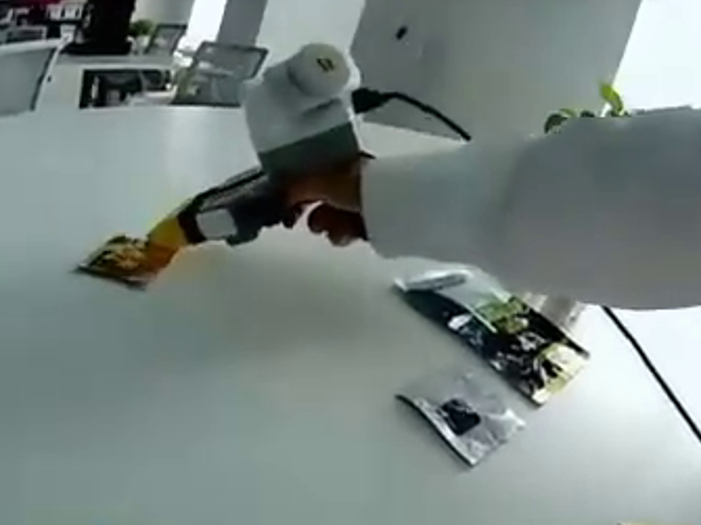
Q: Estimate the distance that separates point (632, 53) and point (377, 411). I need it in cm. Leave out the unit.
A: 287.6
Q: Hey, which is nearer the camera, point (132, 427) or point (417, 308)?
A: point (132, 427)
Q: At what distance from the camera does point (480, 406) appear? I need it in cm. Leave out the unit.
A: 25.7
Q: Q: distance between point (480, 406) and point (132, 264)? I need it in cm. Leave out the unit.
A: 26.1
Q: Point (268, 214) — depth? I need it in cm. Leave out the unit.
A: 27.4
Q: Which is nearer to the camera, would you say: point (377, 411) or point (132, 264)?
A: point (377, 411)
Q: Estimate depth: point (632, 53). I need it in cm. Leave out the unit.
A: 208.6
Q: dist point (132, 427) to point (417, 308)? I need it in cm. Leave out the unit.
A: 23.1
